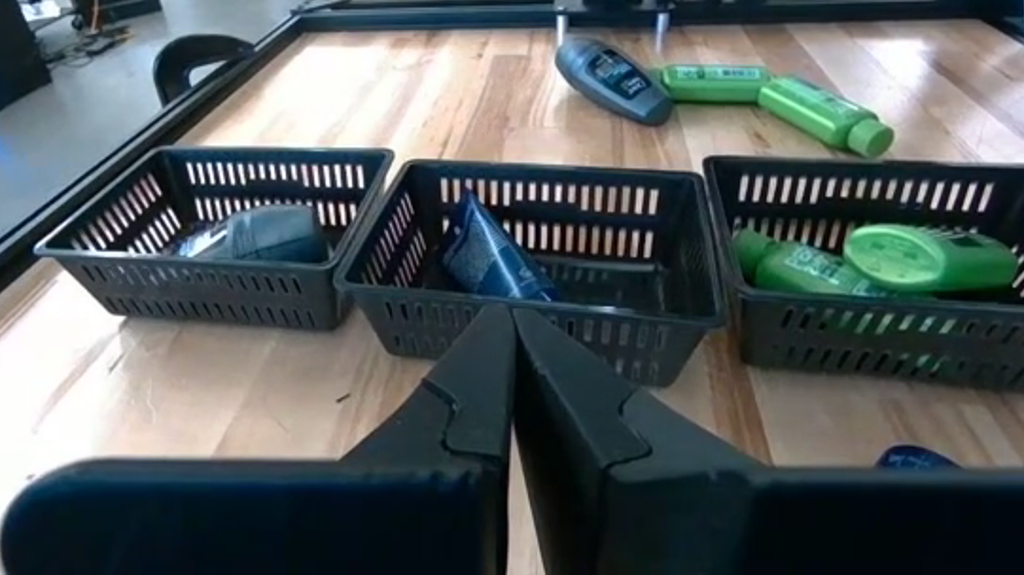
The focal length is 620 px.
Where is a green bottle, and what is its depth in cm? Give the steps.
Location: (845, 127)
Opposite edges: (762, 87), (889, 147)
Apparent size = √((889 - 762)² + (147 - 87)²) = 140 px
Physical size ≈ 9.8 cm
Depth = focal length × physical size / apparent size = 620 × 9.8 / 140 = 43.4 cm
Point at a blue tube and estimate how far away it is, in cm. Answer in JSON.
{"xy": [493, 265], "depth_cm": 30.2}
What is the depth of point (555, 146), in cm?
46.6
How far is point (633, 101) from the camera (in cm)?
48.0
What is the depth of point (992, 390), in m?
0.255
